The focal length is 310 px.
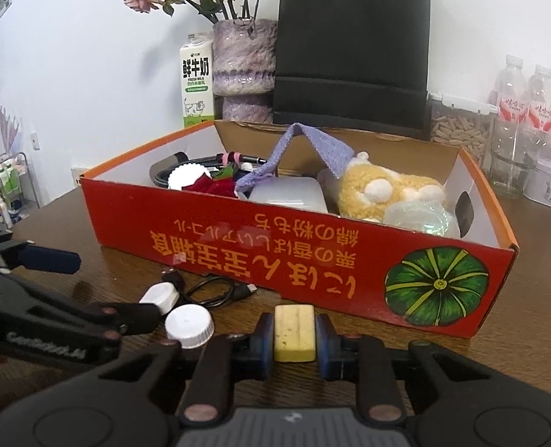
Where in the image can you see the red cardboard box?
[251, 254]

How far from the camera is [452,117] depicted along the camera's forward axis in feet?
1.33

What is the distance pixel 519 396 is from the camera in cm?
4.6

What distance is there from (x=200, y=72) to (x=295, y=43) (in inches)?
8.58

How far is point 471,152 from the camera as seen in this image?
41.7cm

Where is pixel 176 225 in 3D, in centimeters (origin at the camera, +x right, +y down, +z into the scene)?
(-6.8, 0.1, 20.9)

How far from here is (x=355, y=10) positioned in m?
0.40

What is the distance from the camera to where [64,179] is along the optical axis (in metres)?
1.19

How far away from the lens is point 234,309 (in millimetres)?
198

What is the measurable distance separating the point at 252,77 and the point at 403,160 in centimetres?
32.2

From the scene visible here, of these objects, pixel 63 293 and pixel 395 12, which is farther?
pixel 395 12

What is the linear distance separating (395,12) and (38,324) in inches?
20.66

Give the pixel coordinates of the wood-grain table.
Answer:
(547, 322)

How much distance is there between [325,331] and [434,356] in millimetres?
41

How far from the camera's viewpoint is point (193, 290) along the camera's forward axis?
214 millimetres

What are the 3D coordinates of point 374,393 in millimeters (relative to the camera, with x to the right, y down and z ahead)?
(22, 37, 59)

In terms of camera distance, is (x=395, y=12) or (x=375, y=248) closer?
(x=375, y=248)

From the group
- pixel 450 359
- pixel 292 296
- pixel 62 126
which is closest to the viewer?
pixel 450 359

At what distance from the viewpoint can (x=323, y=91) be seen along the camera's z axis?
480 mm
